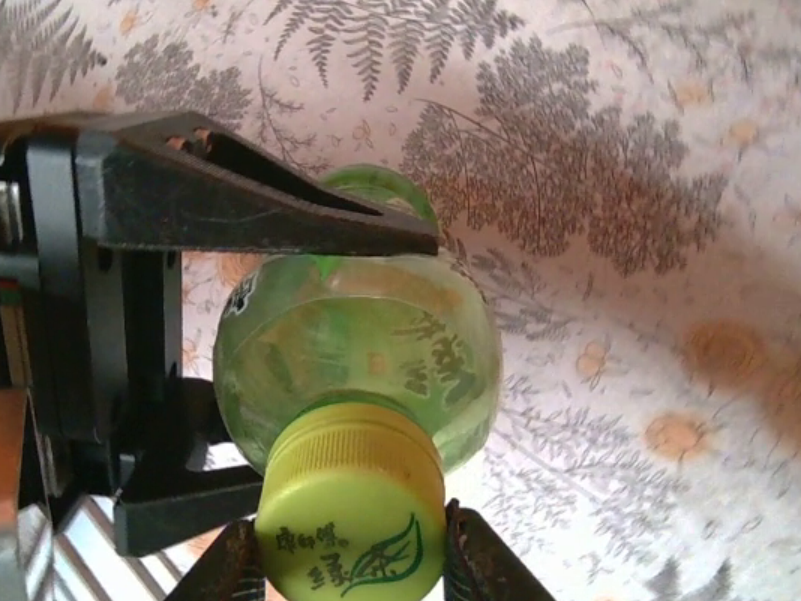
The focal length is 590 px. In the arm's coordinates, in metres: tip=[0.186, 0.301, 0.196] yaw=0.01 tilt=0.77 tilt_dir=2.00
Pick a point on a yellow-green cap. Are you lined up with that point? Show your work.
Yellow-green cap: at (350, 525)
Going straight down, the gripper lands at: (496, 499)
Offset right in the picture: about 0.004 m
Offset up in the picture: about 0.003 m
Picture right, in the arm's axes = (cos(yaw), sin(yaw)) = (cos(0.01), sin(0.01)) = (1.000, 0.010)
Picture up, in the arm's axes = (-sin(yaw), cos(yaw)) = (-0.010, 1.000)
Move = offset right * picture right + offset up * picture up = 0.004 * (1.000, 0.010) + 0.003 * (-0.010, 1.000) = (0.004, 0.003) m
New position = tip + move = (0.186, 0.301) + (0.004, 0.003) = (0.190, 0.304) m
Length of the move = sqrt(0.004^2 + 0.003^2) = 0.005 m
Lined up (within 0.02 m)? 0.005 < 0.02, so yes
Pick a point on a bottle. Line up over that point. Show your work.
Bottle: at (359, 363)
Going straight down, the gripper lands at: (496, 499)
Offset right in the picture: about -0.001 m
Offset up in the picture: about 0.031 m
Picture right, in the arm's axes = (cos(yaw), sin(yaw)) = (cos(0.01), sin(0.01)) = (1.000, 0.010)
Picture up, in the arm's axes = (-sin(yaw), cos(yaw)) = (-0.010, 1.000)
Move = offset right * picture right + offset up * picture up = -0.001 * (1.000, 0.010) + 0.031 * (-0.010, 1.000) = (-0.001, 0.031) m
New position = tip + move = (0.186, 0.301) + (-0.001, 0.031) = (0.185, 0.332) m
Length of the move = sqrt((-0.001)^2 + 0.031^2) = 0.031 m
Lined up before the move (within 0.02 m)? 0.031 >= 0.02, so no
